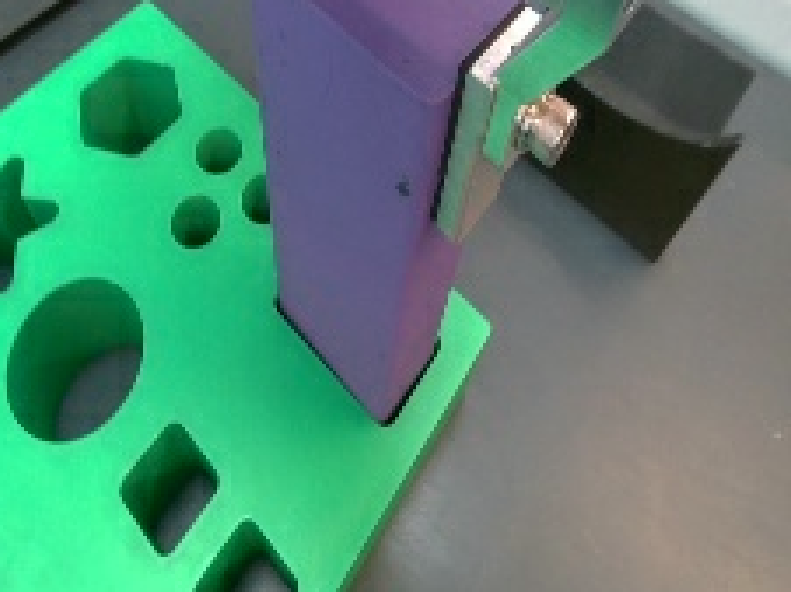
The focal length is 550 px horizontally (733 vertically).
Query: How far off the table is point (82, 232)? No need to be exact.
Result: 5 centimetres.
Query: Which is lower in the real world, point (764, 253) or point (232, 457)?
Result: Point (764, 253).
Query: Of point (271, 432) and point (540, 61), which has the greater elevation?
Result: Point (540, 61).
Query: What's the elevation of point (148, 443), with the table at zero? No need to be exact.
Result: 5 centimetres.
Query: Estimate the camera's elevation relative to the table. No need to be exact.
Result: 23 centimetres.
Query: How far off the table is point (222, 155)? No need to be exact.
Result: 4 centimetres.
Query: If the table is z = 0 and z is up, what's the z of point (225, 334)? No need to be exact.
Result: 5 centimetres.
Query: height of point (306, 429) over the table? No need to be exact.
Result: 5 centimetres.
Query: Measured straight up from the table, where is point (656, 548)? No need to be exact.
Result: 0 centimetres.
